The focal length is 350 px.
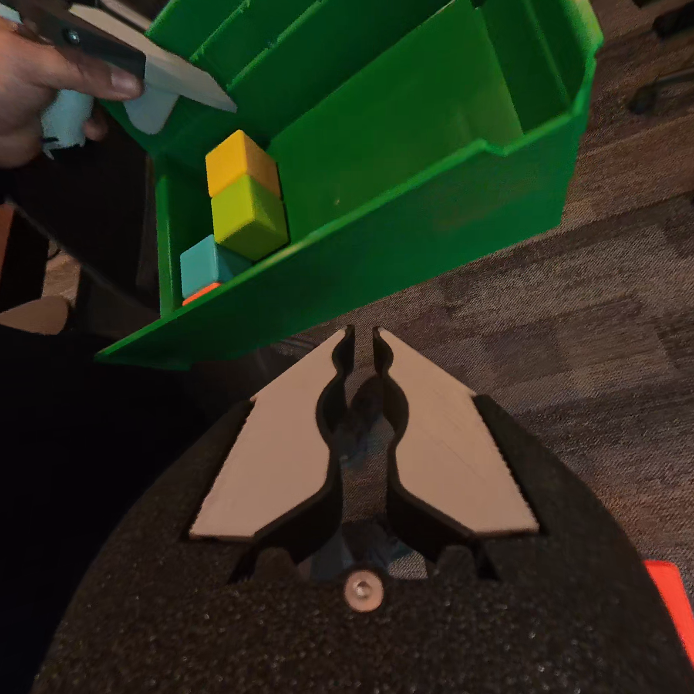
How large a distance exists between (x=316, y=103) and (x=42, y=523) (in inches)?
13.60

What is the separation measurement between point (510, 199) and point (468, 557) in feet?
0.48

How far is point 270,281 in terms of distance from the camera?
18.3cm

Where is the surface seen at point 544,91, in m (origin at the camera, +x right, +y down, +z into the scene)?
(0.088, -0.113, 0.158)

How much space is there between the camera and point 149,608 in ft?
0.17

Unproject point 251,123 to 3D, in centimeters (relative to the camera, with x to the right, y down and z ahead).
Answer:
(-7.9, -18.8, 31.4)

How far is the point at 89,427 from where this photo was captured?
0.806ft

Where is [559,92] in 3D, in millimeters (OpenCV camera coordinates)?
(85, -100, 140)

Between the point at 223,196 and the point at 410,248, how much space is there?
0.585ft

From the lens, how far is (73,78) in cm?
25.3

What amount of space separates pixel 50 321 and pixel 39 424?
0.50 metres

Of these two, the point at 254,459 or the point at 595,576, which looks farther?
the point at 254,459

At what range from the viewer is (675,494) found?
75.7cm

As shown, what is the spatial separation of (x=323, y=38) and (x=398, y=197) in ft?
0.69

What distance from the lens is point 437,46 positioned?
0.25 metres

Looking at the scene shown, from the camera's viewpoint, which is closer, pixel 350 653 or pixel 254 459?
pixel 350 653

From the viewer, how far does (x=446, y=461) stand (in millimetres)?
75

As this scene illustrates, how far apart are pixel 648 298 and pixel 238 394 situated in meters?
1.10

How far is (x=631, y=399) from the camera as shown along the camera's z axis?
2.796ft

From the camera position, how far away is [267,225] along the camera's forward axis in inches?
10.88
